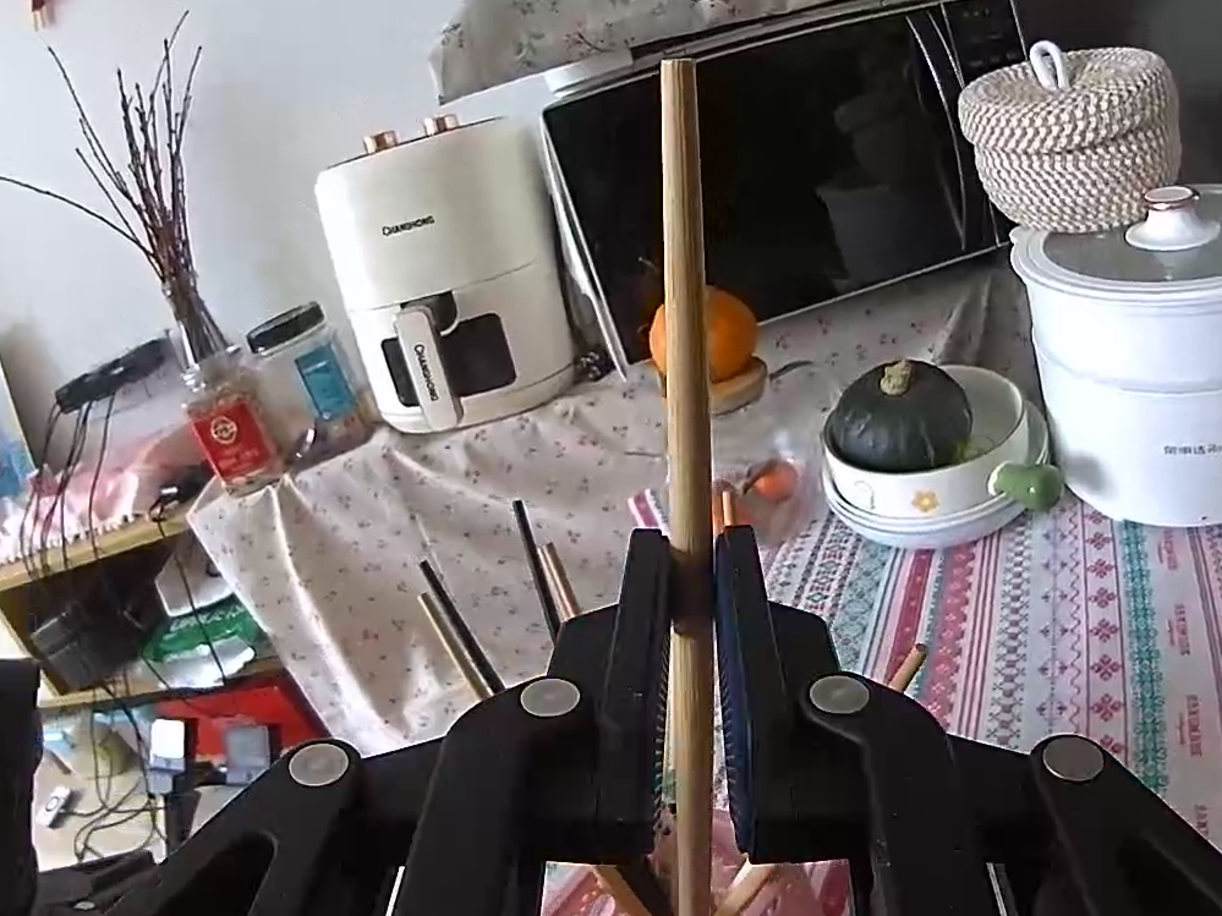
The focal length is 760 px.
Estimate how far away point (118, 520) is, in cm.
73.7
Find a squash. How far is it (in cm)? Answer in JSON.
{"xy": [905, 416], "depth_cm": 50.1}
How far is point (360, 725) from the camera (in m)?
0.747
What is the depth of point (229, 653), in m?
0.737
